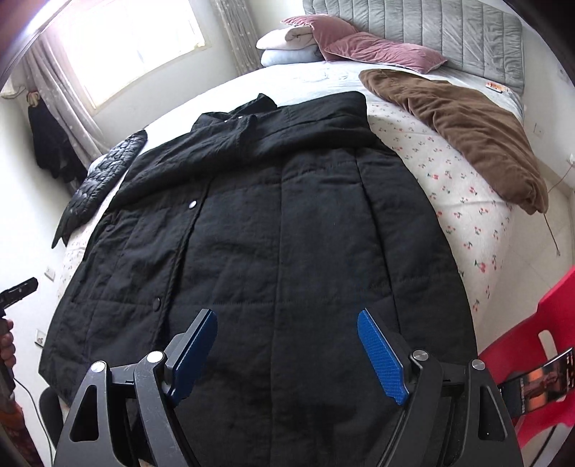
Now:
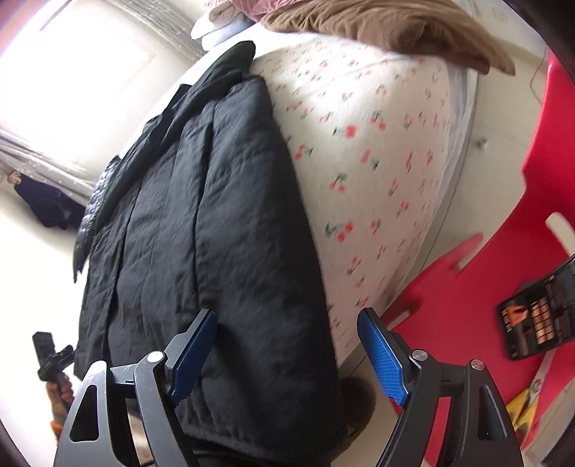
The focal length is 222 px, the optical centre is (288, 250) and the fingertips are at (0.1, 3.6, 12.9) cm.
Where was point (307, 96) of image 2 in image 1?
[445, 209]
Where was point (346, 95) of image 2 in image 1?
[477, 229]
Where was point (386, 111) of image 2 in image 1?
[497, 256]
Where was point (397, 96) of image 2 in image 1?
[502, 243]
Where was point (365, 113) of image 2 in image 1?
[489, 254]
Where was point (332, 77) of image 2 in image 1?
[461, 198]
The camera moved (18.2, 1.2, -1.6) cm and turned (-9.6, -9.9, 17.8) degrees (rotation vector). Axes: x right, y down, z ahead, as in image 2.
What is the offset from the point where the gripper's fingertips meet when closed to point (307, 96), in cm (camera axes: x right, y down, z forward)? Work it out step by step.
Match in image 1: (445, 209)
Lens distortion: too large to triangulate
Depth ≈ 18.8 cm
Right of the camera ≈ 1.9 cm
Down from the camera ≈ -15.9 cm
From the fingertips = (right, down, depth) - fingertips = (1.9, -15.9, 18.8) - (0.1, 3.6, 12.9) = (1.8, -19.5, 5.9) cm
Would closing now pinch that exact spot? no
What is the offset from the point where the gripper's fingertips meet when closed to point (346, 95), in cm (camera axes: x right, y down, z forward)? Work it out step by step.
Match in image 1: (477, 229)
Lens distortion: too large to triangulate
Depth ≈ 15.9 cm
Right of the camera ≈ 5.2 cm
Down from the camera ≈ -14.0 cm
From the fingertips = (right, down, depth) - fingertips = (5.2, -14.0, 15.9) - (0.1, 3.6, 12.9) = (5.1, -17.6, 3.0) cm
Would closing now pinch that exact spot? no
